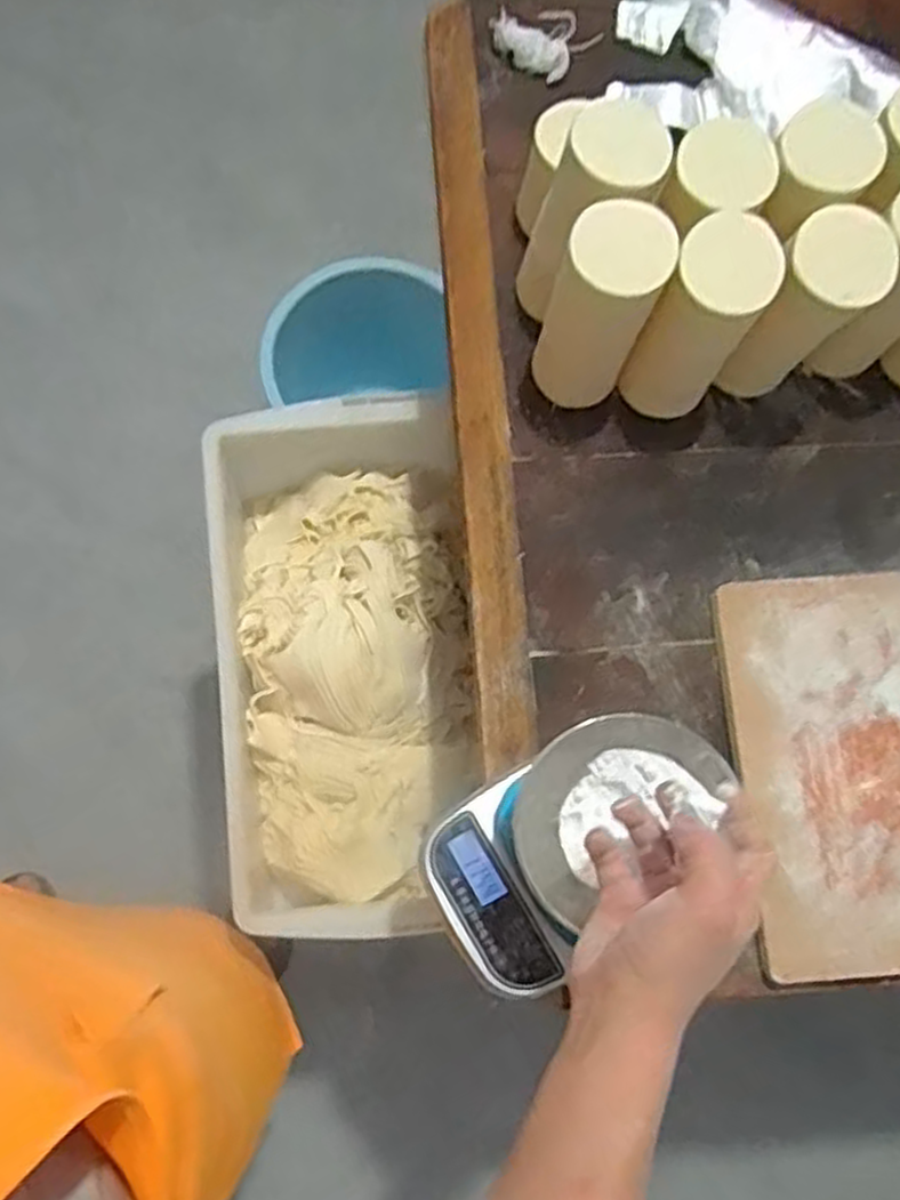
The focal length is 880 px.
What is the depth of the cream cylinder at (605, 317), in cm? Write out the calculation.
Opposite edges: (649, 202), (549, 402)
True span ≈ 16.5 cm
Span in pixels = sqrt((649 - 549)^2 + (402 - 202)^2) = 224 px
Depth = focal length * true span / span in pixels = 880 * 16.5 / 224 = 64.8 cm
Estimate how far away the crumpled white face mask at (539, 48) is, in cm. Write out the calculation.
Opposite edges: (490, 36), (603, 36)
True span ≈ 9.8 cm
Span in pixels = 603 - 490 = 113 px
Depth = focal length * true span / span in pixels = 880 * 9.8 / 113 = 76.3 cm
